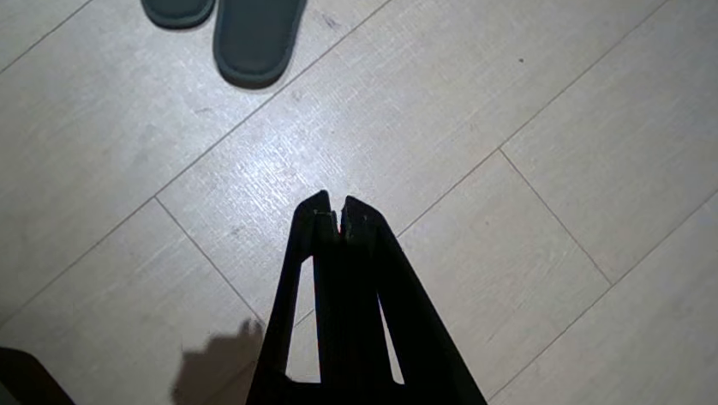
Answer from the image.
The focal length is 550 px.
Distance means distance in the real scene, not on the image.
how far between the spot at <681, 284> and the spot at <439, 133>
325 mm
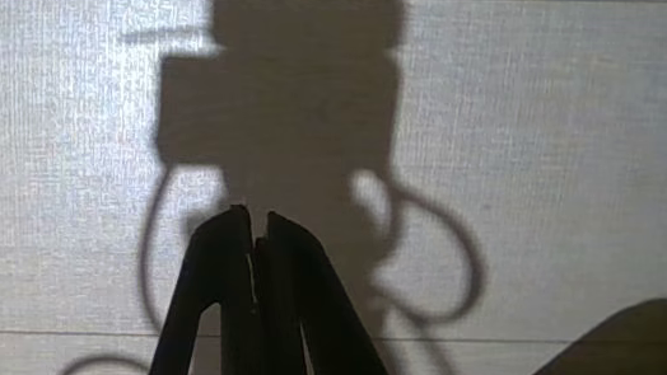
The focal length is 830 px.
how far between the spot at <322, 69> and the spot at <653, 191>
205 mm
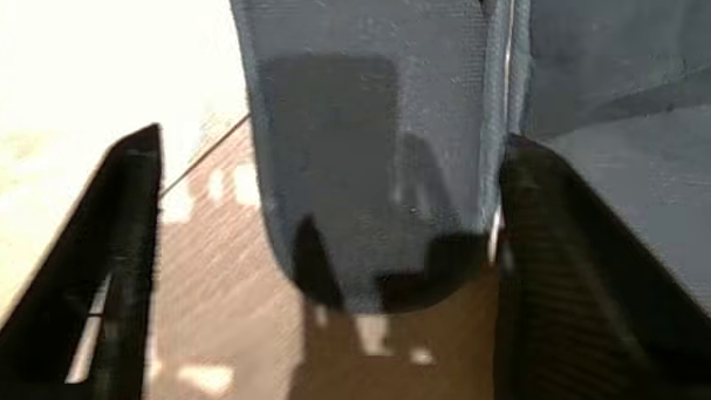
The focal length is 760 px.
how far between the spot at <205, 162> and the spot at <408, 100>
73 mm
